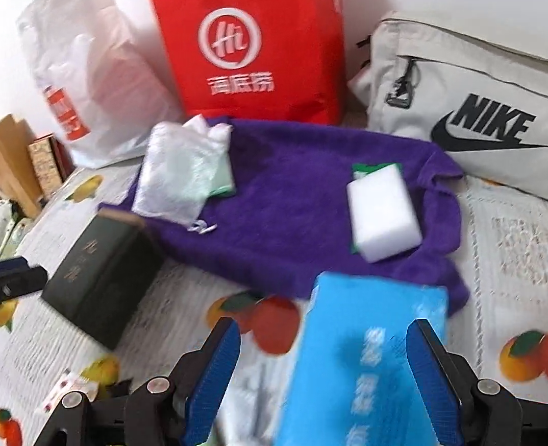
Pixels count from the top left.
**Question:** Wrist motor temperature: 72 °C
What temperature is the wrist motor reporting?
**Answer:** The wrist motor is reporting 72 °C.

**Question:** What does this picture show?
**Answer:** A gripper reaches toward a blue box-like object on a fruit-patterned cloth, with a purple fabric-lined container, bags and other items around it.

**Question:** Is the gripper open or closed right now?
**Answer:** The gripper is open, with its two fingers spread apart.

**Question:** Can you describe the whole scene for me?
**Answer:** A purple fabric-lined container holding a small white block and a clear plastic packet sits on a white cloth printed with fruit. Behind it are a white plastic bag, a red bag with white lettering and a pale Nike bag. In front, a blue box-like object lies between the dark fingers of a gripper, with a dark box off to the left.

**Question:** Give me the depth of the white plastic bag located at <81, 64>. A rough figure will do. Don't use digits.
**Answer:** Thirty-four centimetres.

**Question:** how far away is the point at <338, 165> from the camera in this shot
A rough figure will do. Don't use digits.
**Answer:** Thirty-six centimetres.

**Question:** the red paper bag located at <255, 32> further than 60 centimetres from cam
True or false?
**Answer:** False.

